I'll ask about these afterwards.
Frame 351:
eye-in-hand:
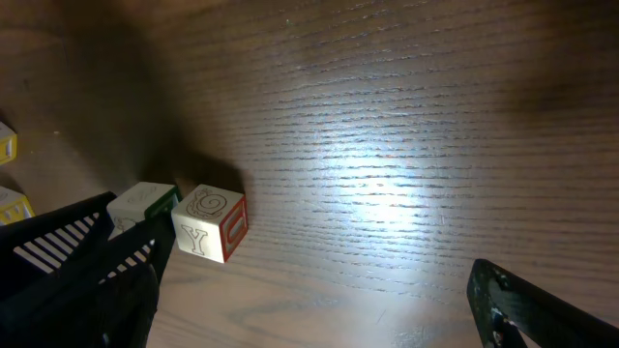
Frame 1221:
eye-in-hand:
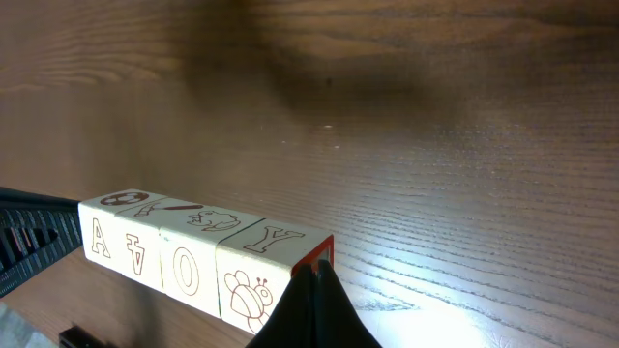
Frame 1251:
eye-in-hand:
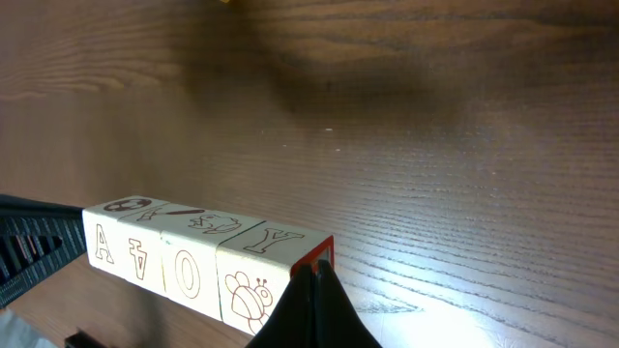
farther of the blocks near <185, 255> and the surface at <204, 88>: The surface at <204, 88>
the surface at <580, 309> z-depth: 173 mm
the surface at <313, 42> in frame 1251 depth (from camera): 246 mm
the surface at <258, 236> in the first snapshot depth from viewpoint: 198 mm
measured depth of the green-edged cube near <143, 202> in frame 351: 184 mm
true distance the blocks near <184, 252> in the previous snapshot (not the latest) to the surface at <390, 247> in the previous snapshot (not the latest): 157 mm
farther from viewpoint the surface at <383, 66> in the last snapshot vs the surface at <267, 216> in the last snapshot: The surface at <267, 216> in the last snapshot
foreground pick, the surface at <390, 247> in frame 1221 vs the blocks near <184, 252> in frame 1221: The blocks near <184, 252> in frame 1221
